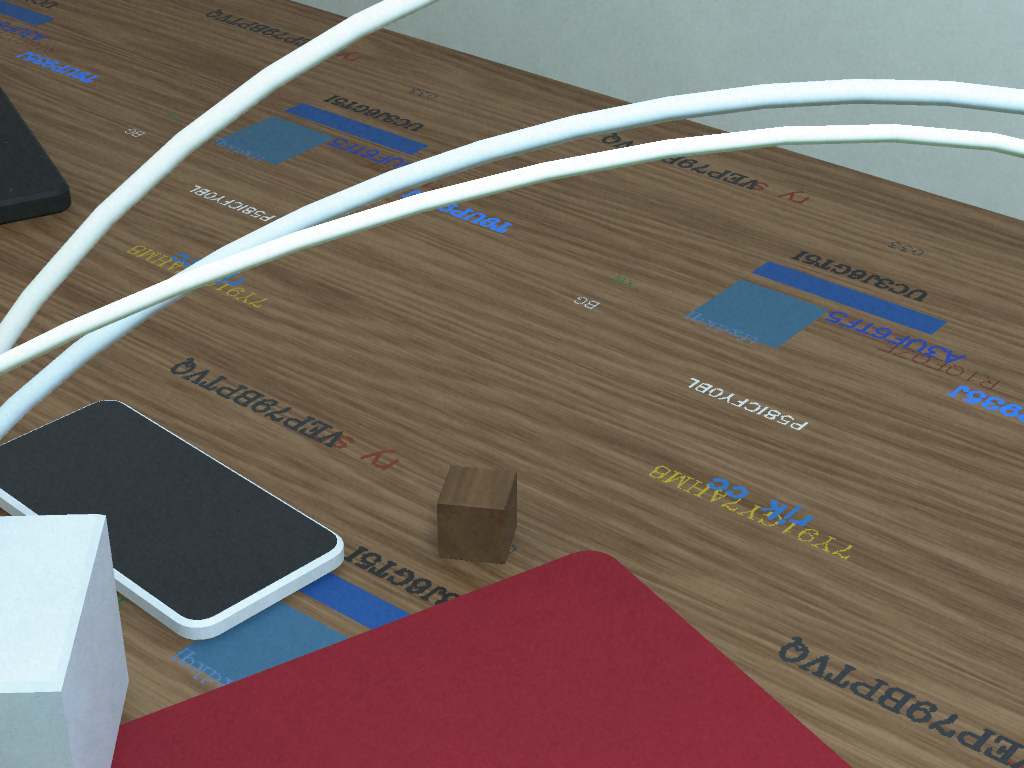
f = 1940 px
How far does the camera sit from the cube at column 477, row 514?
0.656 meters

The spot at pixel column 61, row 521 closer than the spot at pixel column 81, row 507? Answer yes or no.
yes

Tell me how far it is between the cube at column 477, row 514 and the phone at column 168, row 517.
0.110 meters

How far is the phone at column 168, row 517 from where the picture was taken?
0.676 meters

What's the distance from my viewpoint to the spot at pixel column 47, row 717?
0.512 meters

